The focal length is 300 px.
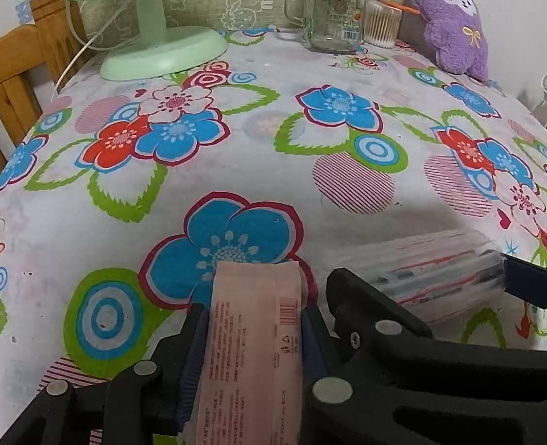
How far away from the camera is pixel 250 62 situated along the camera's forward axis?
0.311 m

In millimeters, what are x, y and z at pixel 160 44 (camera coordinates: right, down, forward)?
(-136, -222, 305)

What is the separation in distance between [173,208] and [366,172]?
12.4 centimetres

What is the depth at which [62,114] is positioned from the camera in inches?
9.71

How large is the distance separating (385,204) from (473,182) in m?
0.095

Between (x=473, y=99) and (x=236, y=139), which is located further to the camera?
(x=473, y=99)

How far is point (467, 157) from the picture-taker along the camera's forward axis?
21.5 cm

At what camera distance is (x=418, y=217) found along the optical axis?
168mm

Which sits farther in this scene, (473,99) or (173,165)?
(473,99)

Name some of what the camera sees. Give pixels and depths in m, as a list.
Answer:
- pink pack (254, 362): 0.105 m

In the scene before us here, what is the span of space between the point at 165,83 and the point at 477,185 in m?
0.304

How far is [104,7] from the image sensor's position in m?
0.331

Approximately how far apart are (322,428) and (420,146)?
0.740ft

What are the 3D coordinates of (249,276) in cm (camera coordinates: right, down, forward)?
(-1.0, 2.4, 13.1)

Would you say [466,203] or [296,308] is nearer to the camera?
[296,308]

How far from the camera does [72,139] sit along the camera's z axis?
21.3 centimetres

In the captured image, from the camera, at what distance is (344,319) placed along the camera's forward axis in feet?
0.285

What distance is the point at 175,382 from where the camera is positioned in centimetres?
7.1
